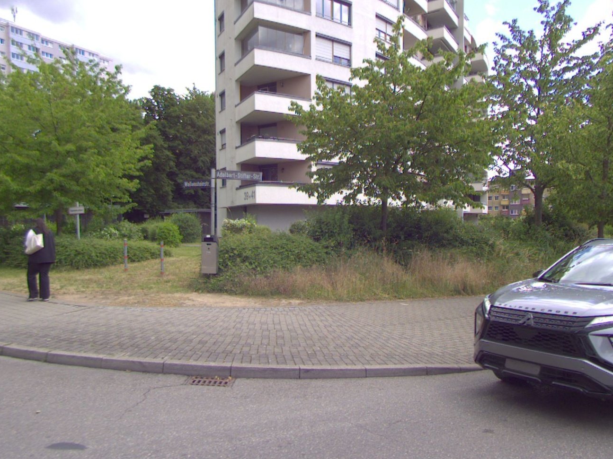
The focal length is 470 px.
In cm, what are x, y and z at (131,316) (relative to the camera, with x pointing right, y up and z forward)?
(-283, -135, 741)

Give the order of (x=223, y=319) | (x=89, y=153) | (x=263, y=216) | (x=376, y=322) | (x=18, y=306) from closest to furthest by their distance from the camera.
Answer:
(x=223, y=319)
(x=376, y=322)
(x=18, y=306)
(x=89, y=153)
(x=263, y=216)

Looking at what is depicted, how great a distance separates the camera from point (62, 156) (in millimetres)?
15000

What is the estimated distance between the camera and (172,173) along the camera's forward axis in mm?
59855

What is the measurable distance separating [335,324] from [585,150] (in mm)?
6794

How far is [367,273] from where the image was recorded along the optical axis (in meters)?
11.4

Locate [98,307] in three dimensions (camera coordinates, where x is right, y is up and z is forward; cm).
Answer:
(-384, -137, 840)

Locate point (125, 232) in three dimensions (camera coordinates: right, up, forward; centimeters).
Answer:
(-642, -10, 1628)

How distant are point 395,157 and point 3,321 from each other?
1004 cm

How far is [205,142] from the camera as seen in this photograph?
63.3 m

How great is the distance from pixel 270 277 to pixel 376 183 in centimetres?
415

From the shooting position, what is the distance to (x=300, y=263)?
1125 cm

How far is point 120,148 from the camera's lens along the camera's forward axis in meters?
14.8

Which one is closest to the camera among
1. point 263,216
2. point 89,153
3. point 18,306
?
point 18,306

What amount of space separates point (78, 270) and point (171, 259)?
284cm

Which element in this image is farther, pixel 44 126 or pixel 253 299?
pixel 44 126

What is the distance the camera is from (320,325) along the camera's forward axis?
734 cm

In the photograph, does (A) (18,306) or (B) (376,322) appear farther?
(A) (18,306)

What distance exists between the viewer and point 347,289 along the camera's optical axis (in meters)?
10.4

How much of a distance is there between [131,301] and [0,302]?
8.67ft

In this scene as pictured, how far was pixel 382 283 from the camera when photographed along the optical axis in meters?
11.1

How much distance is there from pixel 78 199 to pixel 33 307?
7.20 metres

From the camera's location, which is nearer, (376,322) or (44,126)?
(376,322)
